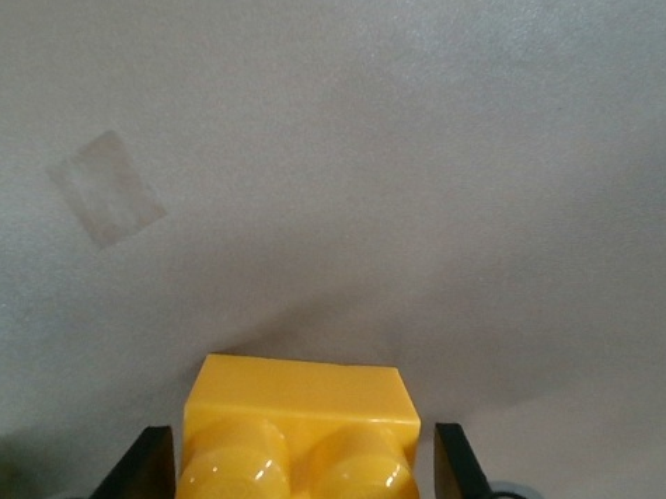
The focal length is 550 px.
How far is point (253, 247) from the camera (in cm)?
16.9
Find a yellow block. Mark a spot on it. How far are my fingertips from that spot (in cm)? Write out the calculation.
Where the fingertips would meet: at (305, 444), depth ≈ 16.4 cm
Yellow block: at (286, 439), depth ≈ 14.1 cm
Ahead = object depth - fingertip depth = 14.1 - 16.4 = -2.3 cm
Right of the fingertips ≈ -0.3 cm
Down from the fingertips ≈ -1.0 cm
Distance = √(ahead² + right² + down²) = √((-2.3)² + (-0.3)² + (-1.0)²) = 2.5 cm
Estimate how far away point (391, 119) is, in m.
0.168
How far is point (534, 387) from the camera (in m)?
0.183
